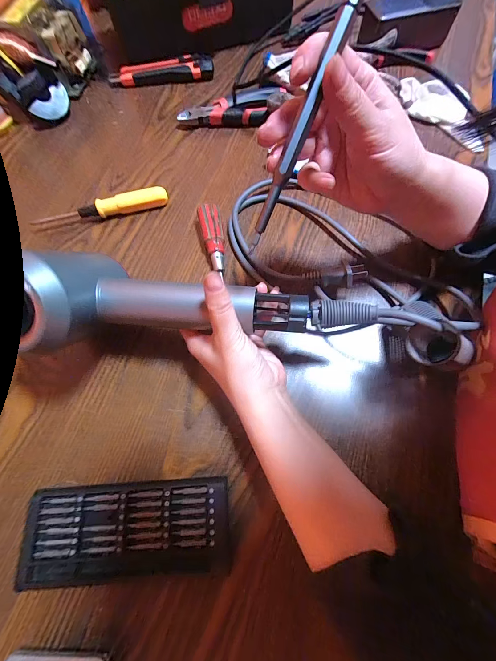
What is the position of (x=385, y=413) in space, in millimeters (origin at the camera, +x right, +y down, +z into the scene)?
(126, 76, 255)

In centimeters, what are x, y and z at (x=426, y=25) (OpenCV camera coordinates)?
(24.7, -42.1, 38.5)

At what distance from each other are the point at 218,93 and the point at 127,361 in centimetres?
41.9

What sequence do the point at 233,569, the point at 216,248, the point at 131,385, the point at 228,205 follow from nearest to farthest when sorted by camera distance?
1. the point at 233,569
2. the point at 131,385
3. the point at 216,248
4. the point at 228,205

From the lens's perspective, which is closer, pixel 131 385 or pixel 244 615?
pixel 244 615

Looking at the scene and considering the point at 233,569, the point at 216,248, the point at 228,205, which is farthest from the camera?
the point at 228,205

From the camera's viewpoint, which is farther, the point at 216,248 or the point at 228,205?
the point at 228,205

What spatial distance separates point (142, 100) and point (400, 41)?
37.8 cm

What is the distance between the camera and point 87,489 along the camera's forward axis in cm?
22.6

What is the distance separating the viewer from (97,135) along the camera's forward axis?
39.9 centimetres

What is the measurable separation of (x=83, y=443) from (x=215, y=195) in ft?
1.021

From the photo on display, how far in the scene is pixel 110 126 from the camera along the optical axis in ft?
1.331

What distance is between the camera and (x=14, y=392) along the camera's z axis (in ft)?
0.877

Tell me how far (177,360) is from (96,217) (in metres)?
0.209

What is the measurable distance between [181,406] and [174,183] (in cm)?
27.9

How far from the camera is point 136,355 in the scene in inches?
10.93

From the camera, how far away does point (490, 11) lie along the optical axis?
451mm

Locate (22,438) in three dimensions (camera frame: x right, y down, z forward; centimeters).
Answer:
(-20.6, 9.8, 25.4)

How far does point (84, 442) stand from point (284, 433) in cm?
18.2

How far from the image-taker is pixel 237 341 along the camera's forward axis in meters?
0.206

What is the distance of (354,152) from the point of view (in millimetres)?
180

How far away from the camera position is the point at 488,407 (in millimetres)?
201

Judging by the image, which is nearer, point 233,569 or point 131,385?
point 233,569
